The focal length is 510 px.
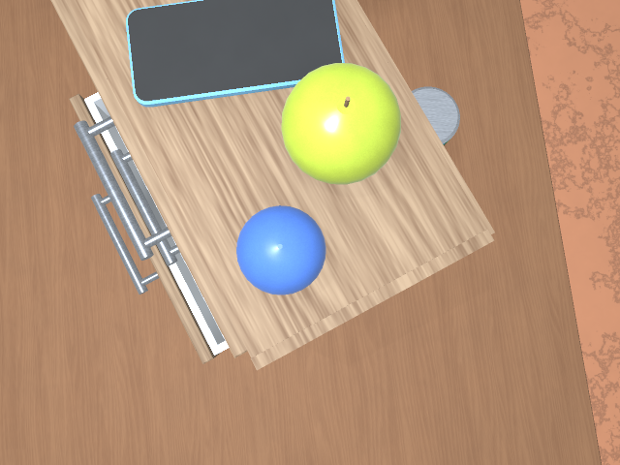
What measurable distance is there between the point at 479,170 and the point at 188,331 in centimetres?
44.9

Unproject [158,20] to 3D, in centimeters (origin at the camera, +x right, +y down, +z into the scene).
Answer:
(-10.9, -15.2, 35.8)

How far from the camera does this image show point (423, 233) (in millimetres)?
355

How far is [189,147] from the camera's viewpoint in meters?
0.356

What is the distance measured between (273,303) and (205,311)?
23.5cm

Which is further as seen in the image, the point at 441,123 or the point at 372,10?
the point at 372,10

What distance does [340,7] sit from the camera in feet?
1.221

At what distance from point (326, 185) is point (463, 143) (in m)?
0.422

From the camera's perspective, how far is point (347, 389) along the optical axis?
0.672m

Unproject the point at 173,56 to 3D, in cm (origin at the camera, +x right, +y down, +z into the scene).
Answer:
(-9.7, -12.5, 35.5)

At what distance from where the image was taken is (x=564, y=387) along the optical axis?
0.682 m

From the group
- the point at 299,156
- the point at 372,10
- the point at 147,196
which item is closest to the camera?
the point at 299,156

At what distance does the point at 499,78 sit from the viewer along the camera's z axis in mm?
728

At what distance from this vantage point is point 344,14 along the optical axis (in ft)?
1.219

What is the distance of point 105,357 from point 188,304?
0.722ft

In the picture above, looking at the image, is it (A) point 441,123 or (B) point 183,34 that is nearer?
(B) point 183,34

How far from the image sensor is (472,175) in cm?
71.1
